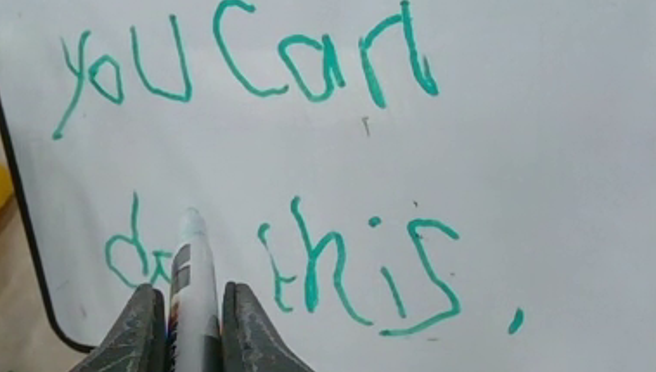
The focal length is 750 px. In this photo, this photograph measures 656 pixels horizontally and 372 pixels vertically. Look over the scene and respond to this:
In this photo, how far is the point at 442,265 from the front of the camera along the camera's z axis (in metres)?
0.308

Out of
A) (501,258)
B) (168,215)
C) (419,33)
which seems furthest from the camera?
(168,215)

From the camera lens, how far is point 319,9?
0.284 m

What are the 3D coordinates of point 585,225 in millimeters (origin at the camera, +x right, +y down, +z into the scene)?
(91, 14, 285)

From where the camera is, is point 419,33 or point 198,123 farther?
point 198,123

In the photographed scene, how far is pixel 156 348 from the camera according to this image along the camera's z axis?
0.348ft

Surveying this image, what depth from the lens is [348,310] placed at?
32.8cm

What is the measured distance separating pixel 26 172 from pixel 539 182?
24.0cm

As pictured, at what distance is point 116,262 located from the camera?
364 mm

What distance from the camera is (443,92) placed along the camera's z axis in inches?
11.11

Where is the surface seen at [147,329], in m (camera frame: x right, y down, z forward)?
(-0.027, 0.022, 0.111)

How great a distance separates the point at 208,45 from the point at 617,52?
0.149 meters

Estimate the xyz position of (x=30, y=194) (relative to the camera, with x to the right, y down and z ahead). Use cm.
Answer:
(-15.2, 0.4, 36.5)

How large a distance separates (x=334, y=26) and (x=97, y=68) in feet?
0.369

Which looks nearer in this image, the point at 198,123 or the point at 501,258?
the point at 501,258

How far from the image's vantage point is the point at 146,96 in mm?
322

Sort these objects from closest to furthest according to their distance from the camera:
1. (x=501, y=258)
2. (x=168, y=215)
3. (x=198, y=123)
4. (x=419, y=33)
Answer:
(x=419, y=33)
(x=501, y=258)
(x=198, y=123)
(x=168, y=215)

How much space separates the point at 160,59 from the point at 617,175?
18.1 cm

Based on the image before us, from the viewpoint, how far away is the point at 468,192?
294mm

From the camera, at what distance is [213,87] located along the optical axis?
12.21 inches

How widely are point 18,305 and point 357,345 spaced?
0.240m

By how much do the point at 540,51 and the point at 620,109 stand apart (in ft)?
0.107

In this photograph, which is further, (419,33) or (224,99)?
(224,99)
